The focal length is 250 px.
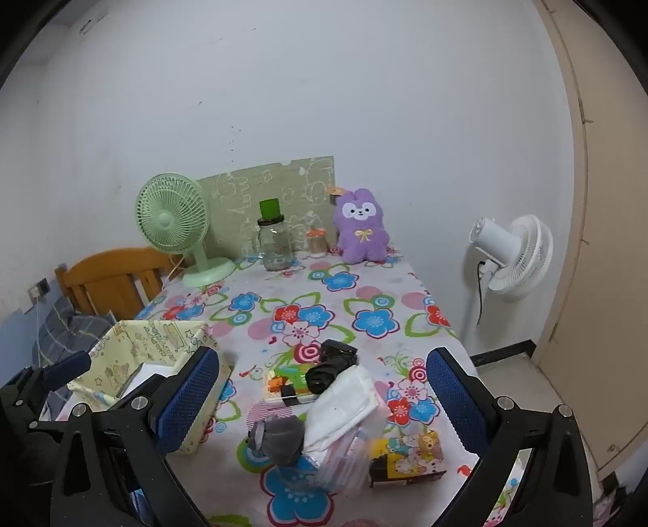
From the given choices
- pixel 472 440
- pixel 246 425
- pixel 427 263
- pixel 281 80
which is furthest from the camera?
pixel 427 263

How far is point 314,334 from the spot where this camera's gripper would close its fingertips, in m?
0.29

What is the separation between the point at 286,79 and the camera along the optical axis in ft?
1.82

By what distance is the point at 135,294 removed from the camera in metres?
0.84

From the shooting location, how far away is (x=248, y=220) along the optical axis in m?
0.75

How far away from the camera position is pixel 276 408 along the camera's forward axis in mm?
279

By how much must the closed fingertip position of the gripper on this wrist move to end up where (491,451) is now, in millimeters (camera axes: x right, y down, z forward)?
(44, 10, -87)

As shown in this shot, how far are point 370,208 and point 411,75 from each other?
0.46m

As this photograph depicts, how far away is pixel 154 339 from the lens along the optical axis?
31.4 centimetres

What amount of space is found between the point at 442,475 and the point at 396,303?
330 mm

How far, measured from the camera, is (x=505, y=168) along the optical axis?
2.114 feet

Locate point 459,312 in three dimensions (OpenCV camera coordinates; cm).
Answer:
(55.6, 13.9, 89.5)

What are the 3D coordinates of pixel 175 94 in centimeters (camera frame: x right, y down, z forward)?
(-48.0, -60.2, 54.5)

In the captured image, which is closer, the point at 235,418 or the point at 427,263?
the point at 235,418

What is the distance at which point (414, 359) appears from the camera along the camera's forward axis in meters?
0.32

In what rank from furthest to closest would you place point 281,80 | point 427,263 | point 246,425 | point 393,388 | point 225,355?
point 427,263
point 281,80
point 225,355
point 393,388
point 246,425

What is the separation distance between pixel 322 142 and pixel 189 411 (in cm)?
72.7

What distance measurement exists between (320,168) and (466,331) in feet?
2.89

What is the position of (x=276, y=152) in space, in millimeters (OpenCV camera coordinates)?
(-134, -369, 661)

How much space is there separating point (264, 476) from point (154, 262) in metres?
0.84

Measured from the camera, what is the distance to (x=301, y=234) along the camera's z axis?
77.2cm

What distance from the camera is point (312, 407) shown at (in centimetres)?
25.3

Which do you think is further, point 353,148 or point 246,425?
point 353,148

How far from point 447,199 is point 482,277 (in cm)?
27.4

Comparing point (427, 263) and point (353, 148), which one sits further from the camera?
point (427, 263)

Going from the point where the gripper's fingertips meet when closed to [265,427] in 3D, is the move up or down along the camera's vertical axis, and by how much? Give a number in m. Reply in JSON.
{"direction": "down", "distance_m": 0.117}

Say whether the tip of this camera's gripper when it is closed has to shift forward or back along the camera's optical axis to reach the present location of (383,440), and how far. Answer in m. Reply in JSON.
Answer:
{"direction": "forward", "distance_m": 0.073}
